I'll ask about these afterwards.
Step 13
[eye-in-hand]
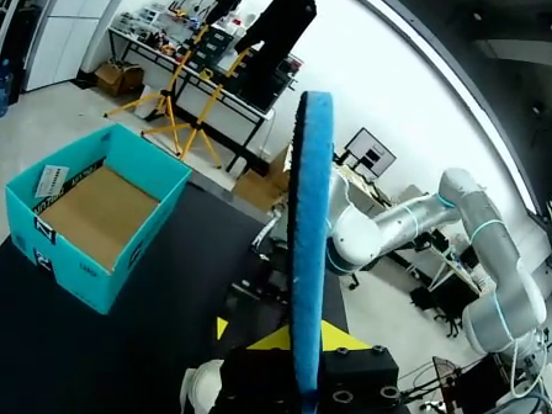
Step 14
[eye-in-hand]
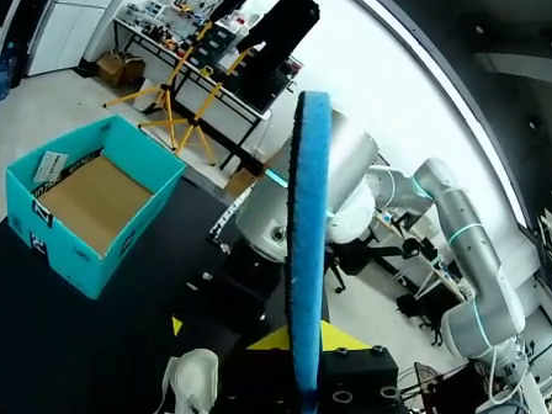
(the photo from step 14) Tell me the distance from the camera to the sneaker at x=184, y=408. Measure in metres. about 0.31 meters
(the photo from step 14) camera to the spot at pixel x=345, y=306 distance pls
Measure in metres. about 2.47 meters
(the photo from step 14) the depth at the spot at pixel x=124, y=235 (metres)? about 0.42 meters
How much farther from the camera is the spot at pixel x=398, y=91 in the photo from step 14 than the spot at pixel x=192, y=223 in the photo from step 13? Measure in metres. 1.94 meters
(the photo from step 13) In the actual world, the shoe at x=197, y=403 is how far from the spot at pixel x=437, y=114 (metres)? about 3.60 meters
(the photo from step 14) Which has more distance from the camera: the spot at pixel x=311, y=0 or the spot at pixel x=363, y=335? the spot at pixel x=363, y=335
